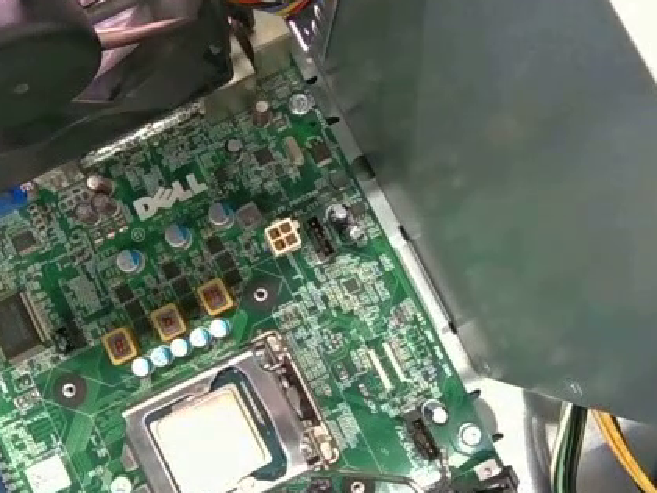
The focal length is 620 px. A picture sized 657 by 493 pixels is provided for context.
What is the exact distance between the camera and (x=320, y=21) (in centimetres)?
20.7

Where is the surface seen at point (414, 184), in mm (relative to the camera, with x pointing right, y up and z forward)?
(27, 19, 200)

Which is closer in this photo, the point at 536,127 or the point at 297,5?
the point at 536,127

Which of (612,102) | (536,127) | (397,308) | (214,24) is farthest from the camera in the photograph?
(397,308)

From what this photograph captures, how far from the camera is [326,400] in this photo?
0.217 meters

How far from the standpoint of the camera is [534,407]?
0.234 meters

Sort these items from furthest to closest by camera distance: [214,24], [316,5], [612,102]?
1. [316,5]
2. [214,24]
3. [612,102]

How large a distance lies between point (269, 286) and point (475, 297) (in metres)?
0.070

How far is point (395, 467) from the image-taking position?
0.713 feet

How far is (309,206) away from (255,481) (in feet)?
0.318

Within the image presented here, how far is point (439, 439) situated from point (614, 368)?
3.80 inches

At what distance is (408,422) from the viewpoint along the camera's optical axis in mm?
217

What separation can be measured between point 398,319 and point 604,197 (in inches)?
4.70

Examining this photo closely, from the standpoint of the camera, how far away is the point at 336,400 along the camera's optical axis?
8.57 inches

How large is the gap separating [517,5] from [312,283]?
0.428 feet

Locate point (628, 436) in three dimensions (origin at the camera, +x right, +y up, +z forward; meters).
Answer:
(0.110, -0.070, 0.238)

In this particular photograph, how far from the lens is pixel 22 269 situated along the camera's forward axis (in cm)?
21.0

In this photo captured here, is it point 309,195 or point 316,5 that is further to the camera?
point 309,195

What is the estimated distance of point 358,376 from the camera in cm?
21.9

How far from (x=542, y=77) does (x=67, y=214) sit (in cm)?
16.6

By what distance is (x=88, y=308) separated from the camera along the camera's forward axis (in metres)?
0.211

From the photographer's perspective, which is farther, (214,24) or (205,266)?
(205,266)

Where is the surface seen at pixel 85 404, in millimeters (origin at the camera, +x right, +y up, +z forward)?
(-85, -56, 207)
